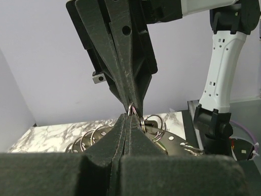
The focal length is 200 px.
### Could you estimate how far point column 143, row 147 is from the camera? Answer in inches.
I'd estimate 3.3 inches.

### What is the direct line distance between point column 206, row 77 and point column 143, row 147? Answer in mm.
Approximately 770 millimeters.

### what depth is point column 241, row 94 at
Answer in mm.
About 775 millimeters.

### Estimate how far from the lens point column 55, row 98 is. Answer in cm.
That's 92.2 centimeters.

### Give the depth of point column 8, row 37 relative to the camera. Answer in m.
Approximately 0.815 meters.

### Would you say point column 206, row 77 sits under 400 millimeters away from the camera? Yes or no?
no

